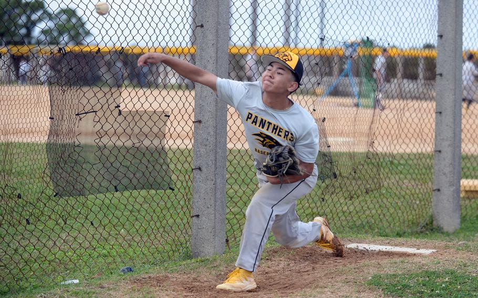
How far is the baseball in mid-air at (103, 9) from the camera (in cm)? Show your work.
Edges: (95, 8), (110, 8)
Physical span: about 11.4 cm
Apparent span = 110 - 95 = 15 px
Focal length: about 1090 px
Depth = focal length * physical span / apparent span = 1090 * 11.4 / 15 = 828.4 cm
